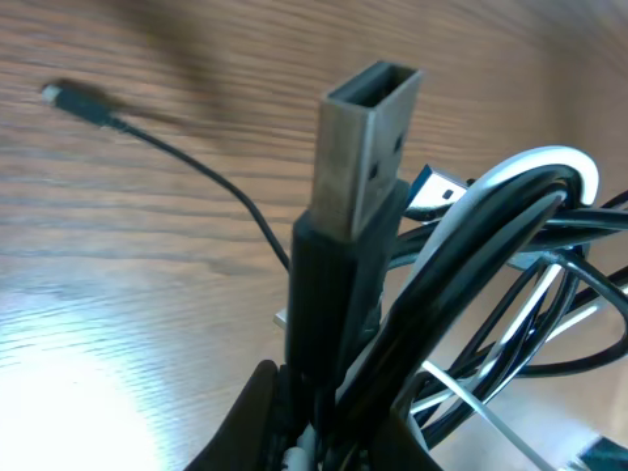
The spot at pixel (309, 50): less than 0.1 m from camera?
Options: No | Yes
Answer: No
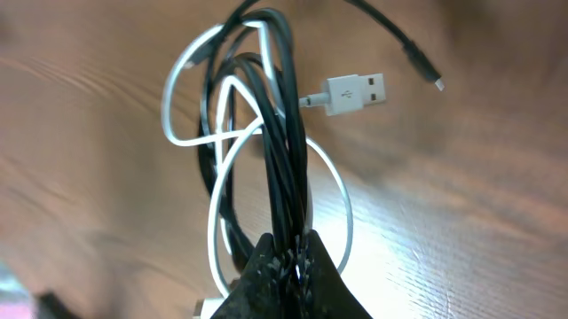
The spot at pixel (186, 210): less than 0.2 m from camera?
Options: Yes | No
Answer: No
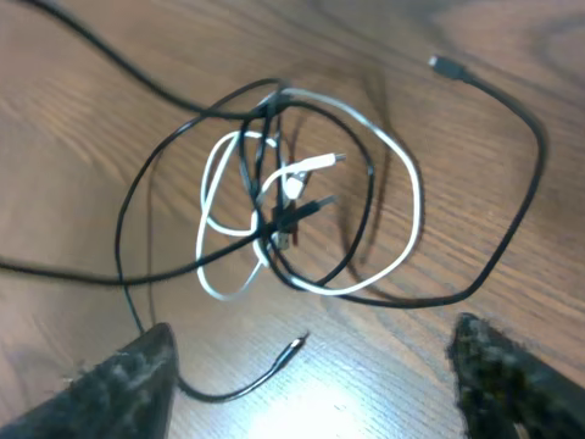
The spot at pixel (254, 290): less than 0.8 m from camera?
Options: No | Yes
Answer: Yes
